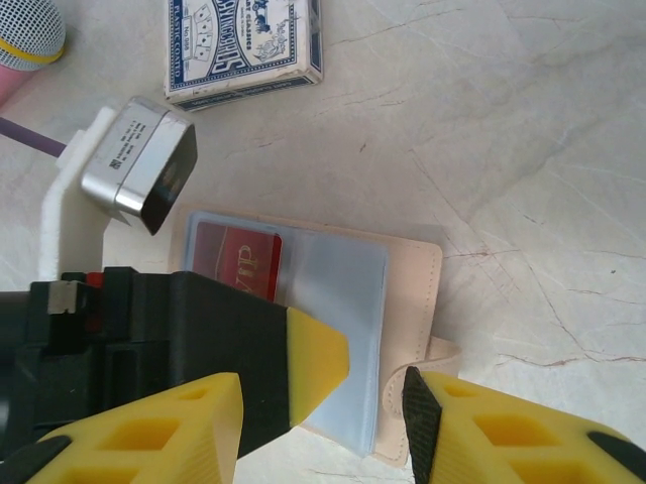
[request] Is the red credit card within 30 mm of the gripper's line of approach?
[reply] No
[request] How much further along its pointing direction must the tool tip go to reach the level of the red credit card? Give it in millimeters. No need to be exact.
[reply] Estimated 121 mm.
